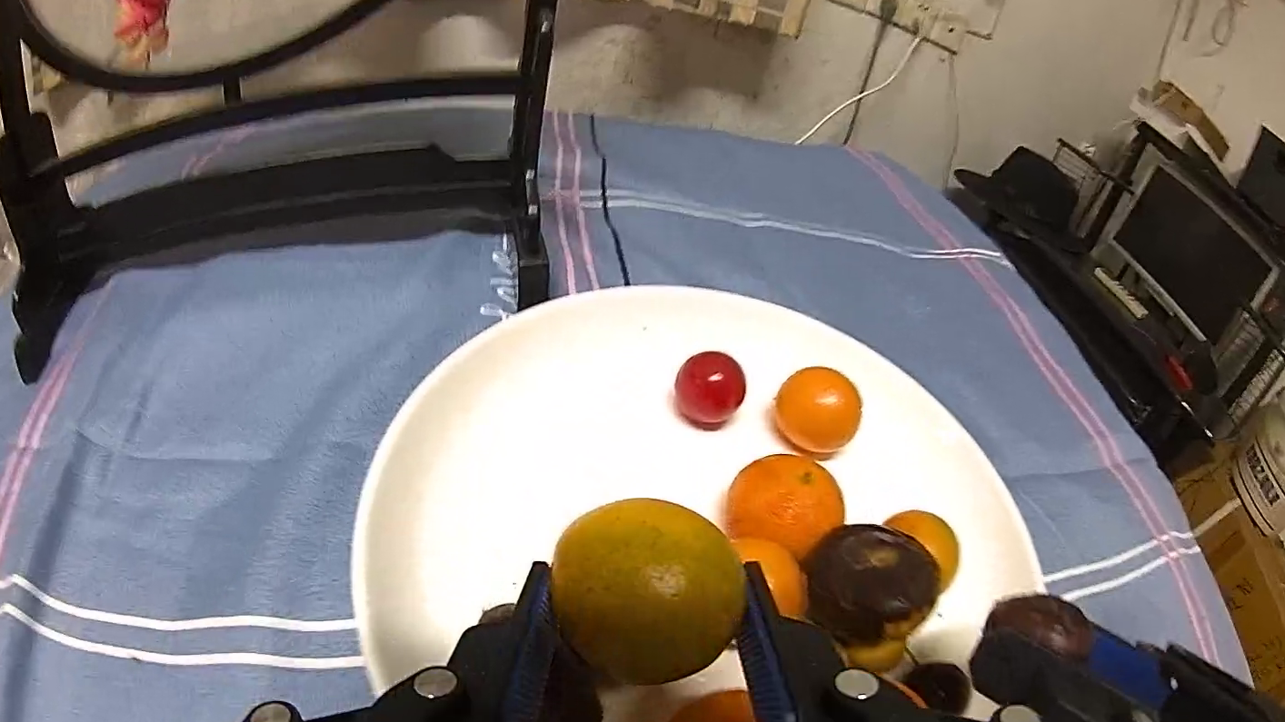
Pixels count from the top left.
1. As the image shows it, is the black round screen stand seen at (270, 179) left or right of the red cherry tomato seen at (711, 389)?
Left
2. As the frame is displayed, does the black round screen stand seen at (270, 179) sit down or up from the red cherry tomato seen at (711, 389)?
Up
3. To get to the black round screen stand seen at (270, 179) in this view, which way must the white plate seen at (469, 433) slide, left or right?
Left
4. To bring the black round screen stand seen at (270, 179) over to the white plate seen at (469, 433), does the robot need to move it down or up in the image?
Down
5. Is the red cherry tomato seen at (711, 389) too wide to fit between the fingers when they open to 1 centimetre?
Yes
